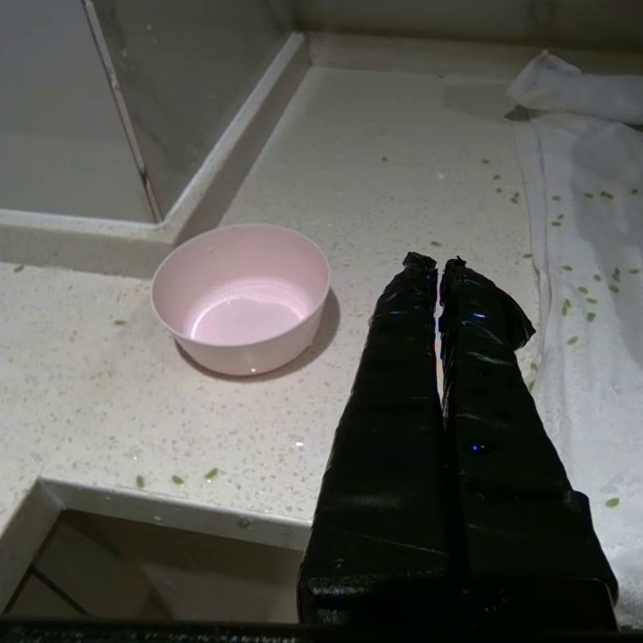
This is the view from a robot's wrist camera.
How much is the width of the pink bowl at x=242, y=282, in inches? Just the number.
4.5
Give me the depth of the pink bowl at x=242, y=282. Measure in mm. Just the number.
440
